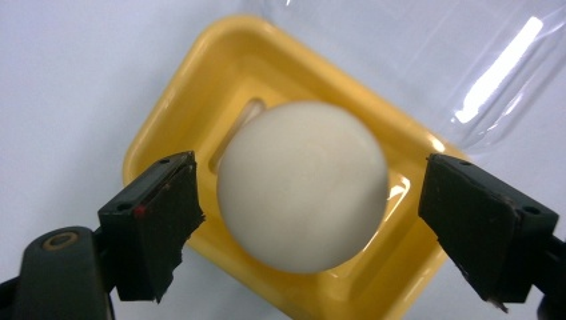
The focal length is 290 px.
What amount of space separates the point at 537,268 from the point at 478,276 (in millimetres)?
12

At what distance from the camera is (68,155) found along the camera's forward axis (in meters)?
0.16

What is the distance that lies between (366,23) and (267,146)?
0.279 feet

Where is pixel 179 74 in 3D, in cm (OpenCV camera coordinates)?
(-4.1, -3.4, 11.5)

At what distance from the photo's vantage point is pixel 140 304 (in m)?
0.16

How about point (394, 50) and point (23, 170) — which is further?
point (23, 170)

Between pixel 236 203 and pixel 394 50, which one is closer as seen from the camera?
pixel 236 203

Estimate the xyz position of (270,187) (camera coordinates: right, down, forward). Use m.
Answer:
(-0.004, 0.009, 0.099)

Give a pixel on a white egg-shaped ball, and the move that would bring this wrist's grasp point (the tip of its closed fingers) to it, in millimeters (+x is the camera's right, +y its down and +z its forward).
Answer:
(303,187), offset (-3, 2, -15)

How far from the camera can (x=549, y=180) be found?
0.460 ft

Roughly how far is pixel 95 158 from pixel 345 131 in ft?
0.45

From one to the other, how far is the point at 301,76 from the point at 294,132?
0.125ft

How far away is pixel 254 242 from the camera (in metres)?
0.10

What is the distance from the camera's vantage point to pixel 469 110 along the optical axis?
139mm

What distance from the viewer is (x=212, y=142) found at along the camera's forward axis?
0.486 feet

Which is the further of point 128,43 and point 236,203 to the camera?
point 128,43

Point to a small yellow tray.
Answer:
(166,120)

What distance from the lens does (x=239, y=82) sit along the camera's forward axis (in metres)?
0.14

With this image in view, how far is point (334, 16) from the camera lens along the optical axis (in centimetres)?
14.0
